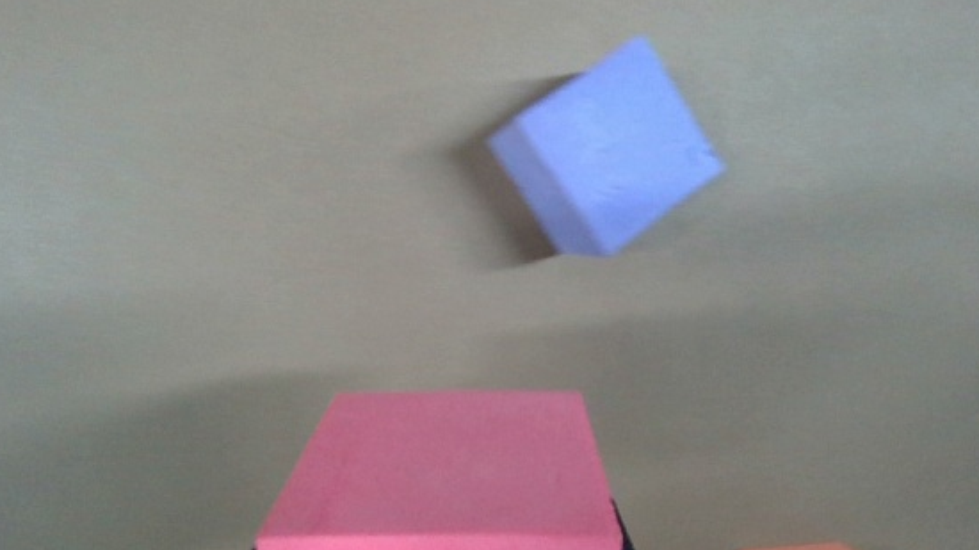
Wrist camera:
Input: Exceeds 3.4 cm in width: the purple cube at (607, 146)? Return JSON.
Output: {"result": true}
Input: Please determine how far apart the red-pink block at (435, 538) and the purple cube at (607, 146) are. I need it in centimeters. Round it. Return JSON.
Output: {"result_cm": 18}
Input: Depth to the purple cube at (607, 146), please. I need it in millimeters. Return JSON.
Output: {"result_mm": 259}
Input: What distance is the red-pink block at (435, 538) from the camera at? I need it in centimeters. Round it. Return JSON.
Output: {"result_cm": 11}
